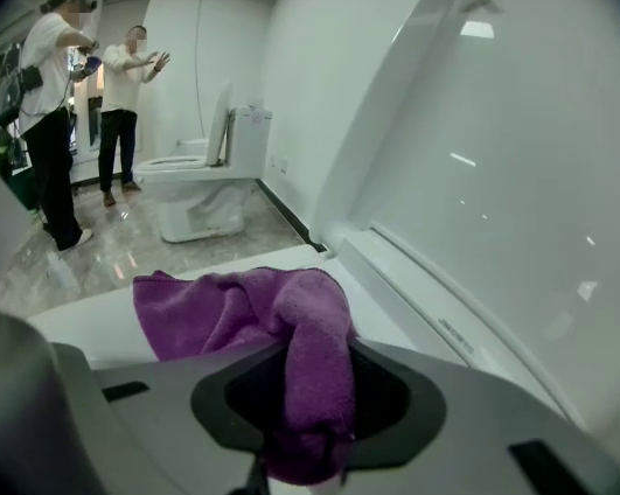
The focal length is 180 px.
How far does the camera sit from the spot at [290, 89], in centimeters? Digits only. 107.0
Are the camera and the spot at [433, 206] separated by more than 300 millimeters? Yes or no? no
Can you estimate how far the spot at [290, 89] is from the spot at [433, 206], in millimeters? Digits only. 1500
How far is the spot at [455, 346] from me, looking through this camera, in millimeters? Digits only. 91
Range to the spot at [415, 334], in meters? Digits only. 0.117
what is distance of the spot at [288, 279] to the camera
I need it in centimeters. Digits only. 12.0
